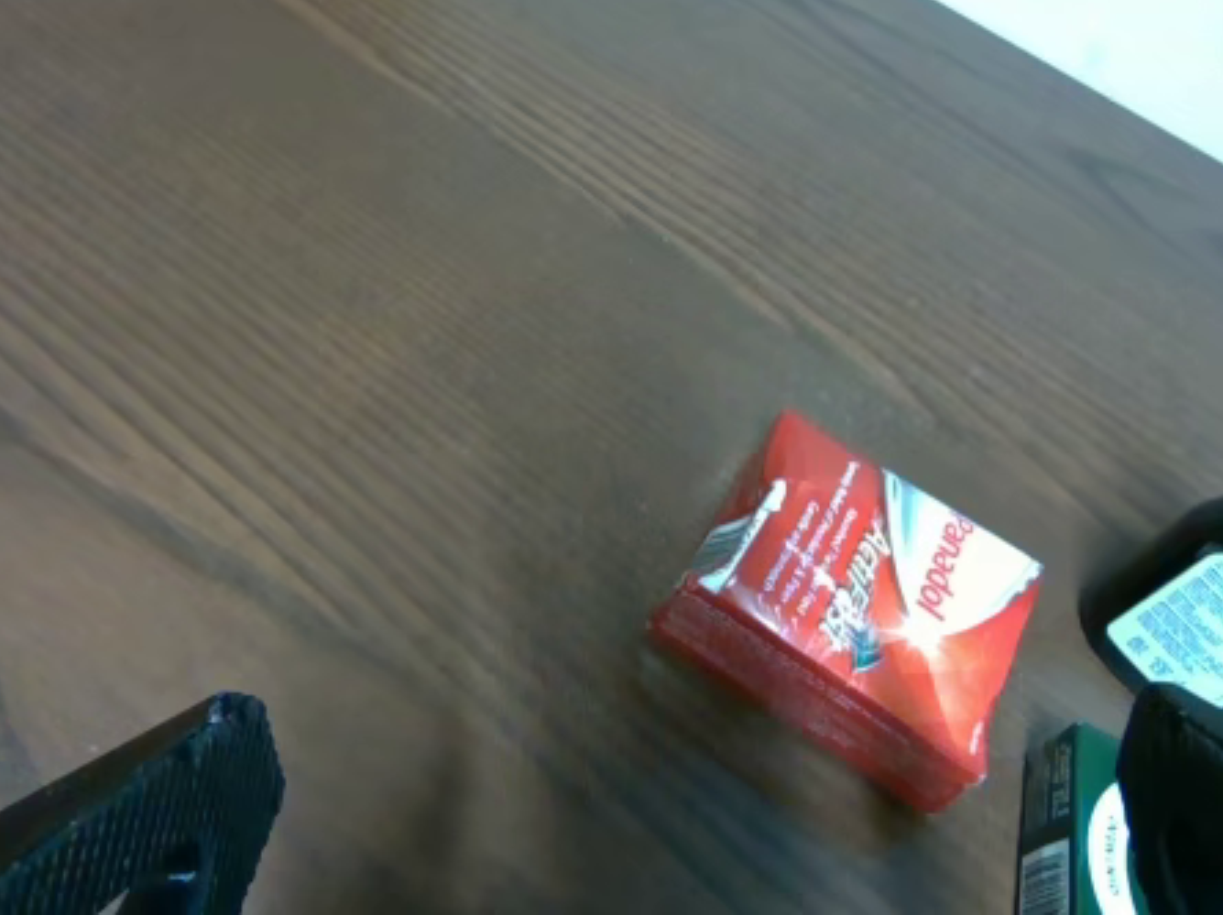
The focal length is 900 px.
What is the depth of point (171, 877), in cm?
8.2
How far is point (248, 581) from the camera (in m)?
0.21
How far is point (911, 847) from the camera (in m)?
0.22
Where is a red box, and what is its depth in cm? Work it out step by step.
Position in the image: (850, 603)
Endpoints: (718, 522), (995, 696)
Span in the image = sqrt((995 - 718)^2 + (696 - 522)^2) = 327 px
Physical span: about 8.0 cm
Depth = focal length * physical span / span in the image = 900 * 8.0 / 327 = 22.0 cm
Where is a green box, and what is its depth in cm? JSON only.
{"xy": [1075, 875], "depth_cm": 20.2}
